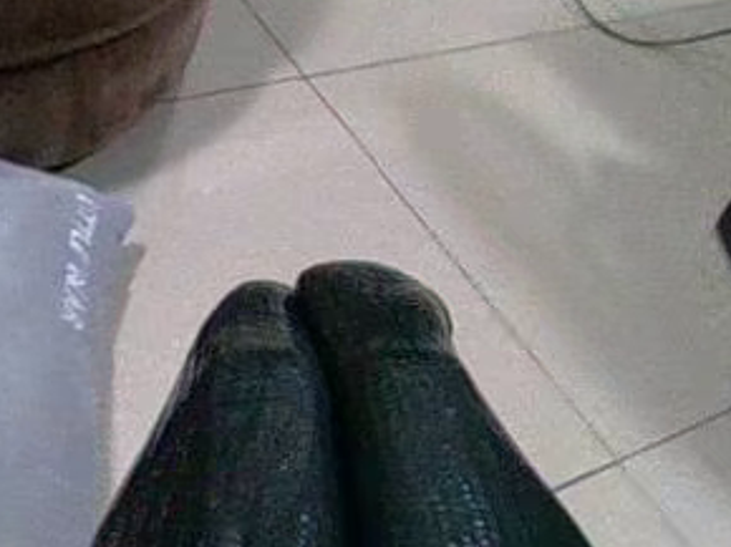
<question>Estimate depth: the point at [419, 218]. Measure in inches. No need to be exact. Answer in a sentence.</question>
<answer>The point at [419, 218] appears at a camera distance of 43in.</answer>
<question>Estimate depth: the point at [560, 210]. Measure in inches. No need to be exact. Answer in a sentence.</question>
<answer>The point at [560, 210] appears at a camera distance of 46in.</answer>
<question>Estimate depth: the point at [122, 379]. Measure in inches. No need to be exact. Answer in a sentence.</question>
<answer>The point at [122, 379] appears at a camera distance of 34in.</answer>
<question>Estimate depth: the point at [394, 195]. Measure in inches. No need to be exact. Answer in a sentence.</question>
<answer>The point at [394, 195] appears at a camera distance of 44in.</answer>
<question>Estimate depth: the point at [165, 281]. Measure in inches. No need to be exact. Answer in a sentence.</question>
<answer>The point at [165, 281] appears at a camera distance of 37in.</answer>
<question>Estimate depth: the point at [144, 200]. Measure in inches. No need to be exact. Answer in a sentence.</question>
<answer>The point at [144, 200] appears at a camera distance of 40in.</answer>
